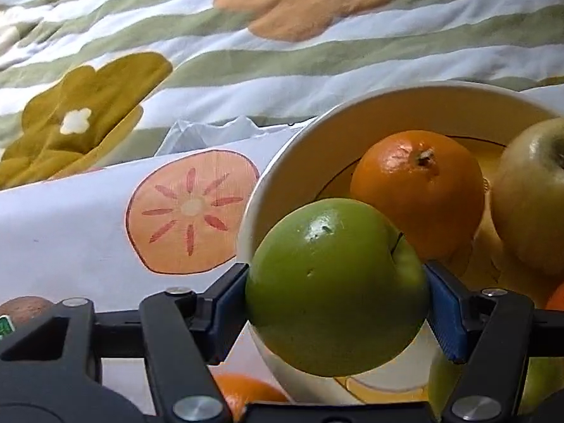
The real-world width of the green apple located at 337,285 is close to 4.9 centimeters.
Between the orange located at 417,176 and the flowered quilt located at 273,11, the distance is 57.9 centimeters.
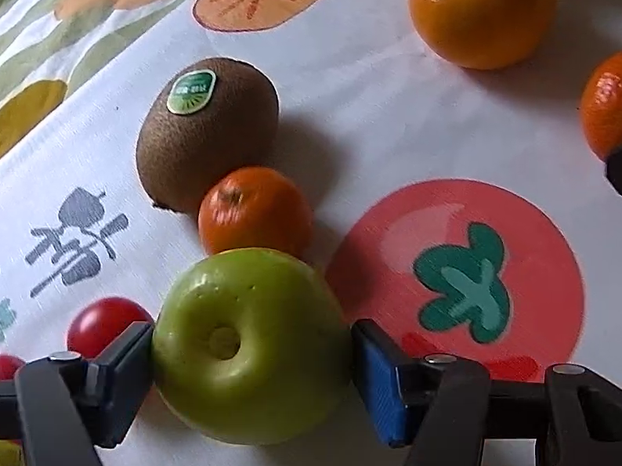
Between the red cherry tomato located at 100,322 and the green apple located at 253,339, the distance is 7.1 centimeters.
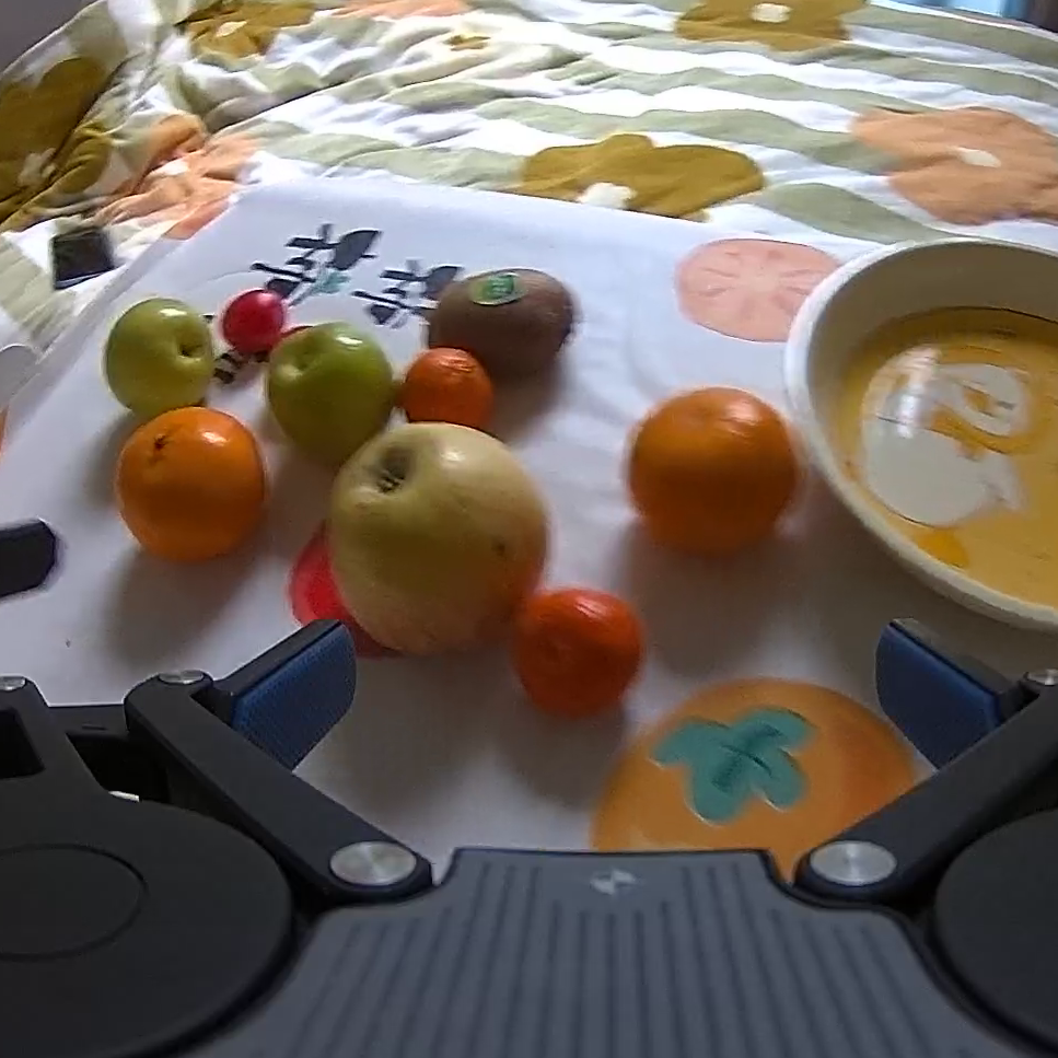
Between the bowl located at 899,282 and the orange located at 710,460, the distance is 14.5 centimeters.
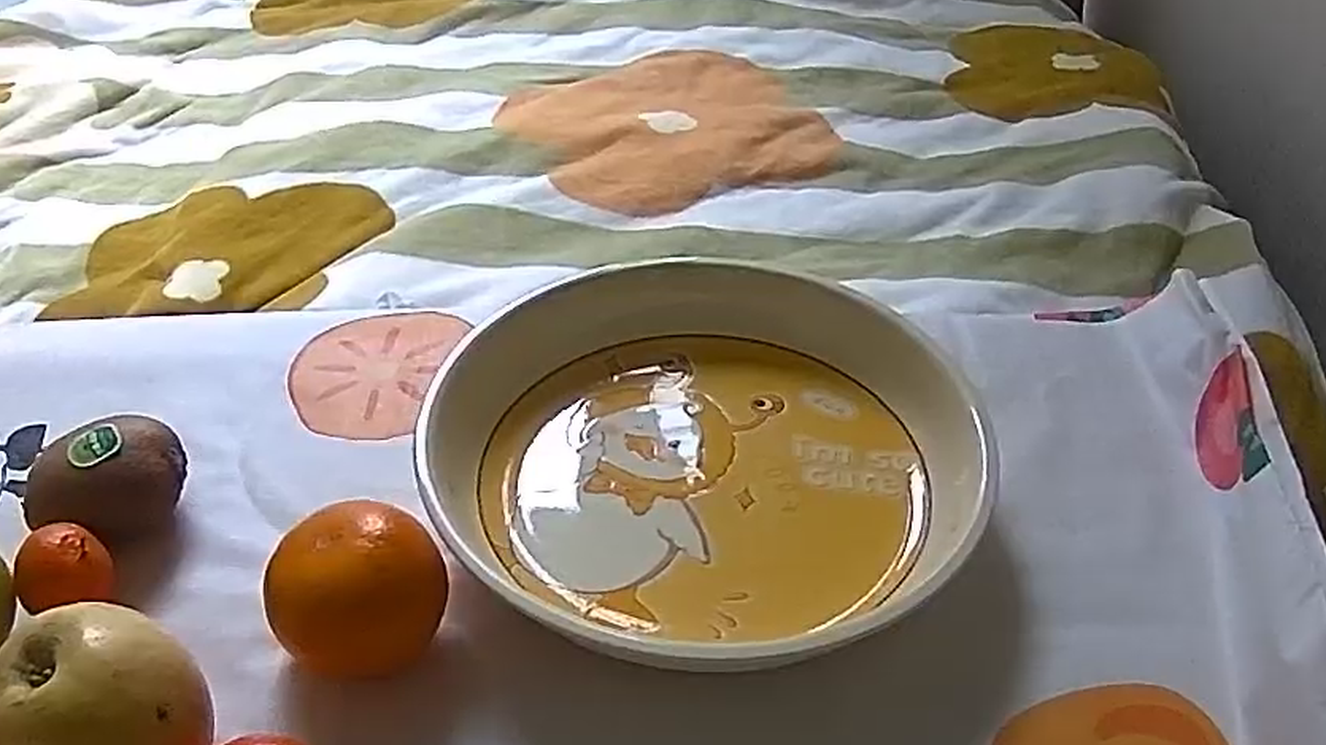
Between the orange located at 356,577 and the bowl located at 691,463, the distance is 13.8 centimeters.
